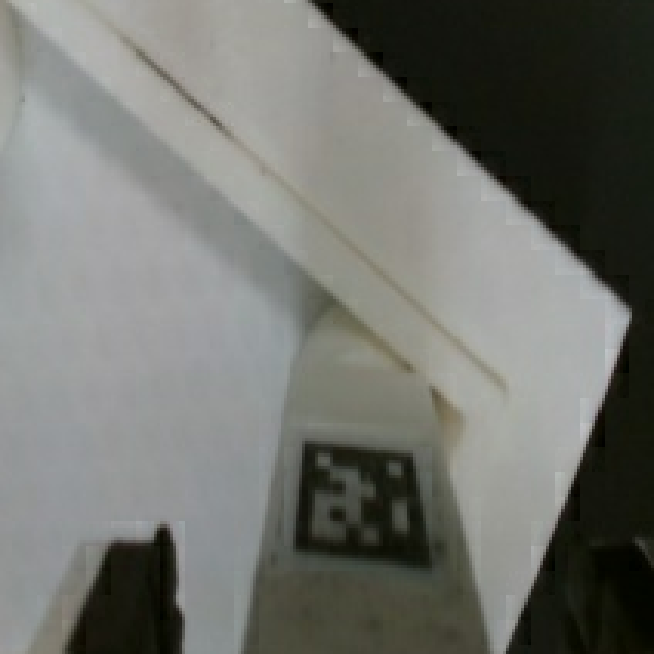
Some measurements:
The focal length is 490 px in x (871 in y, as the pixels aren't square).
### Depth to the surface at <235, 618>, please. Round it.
The depth is 15 centimeters.

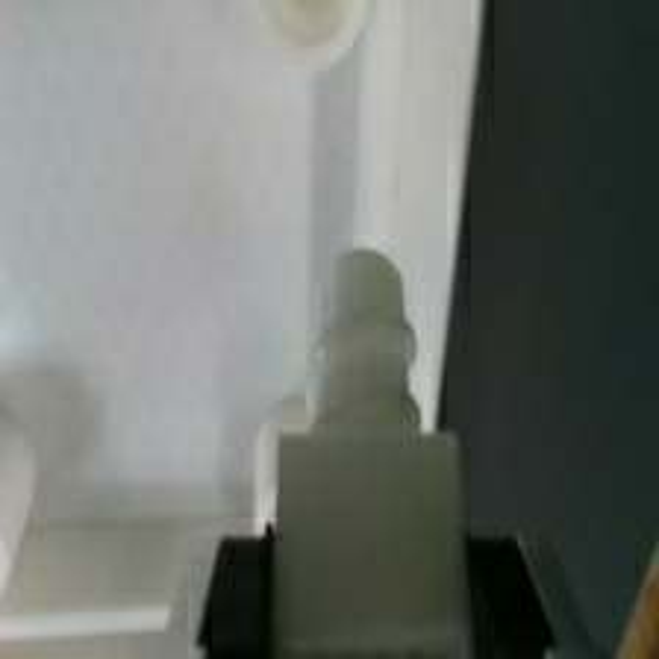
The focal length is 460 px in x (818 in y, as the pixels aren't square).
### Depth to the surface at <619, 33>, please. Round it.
The depth is 16 centimeters.

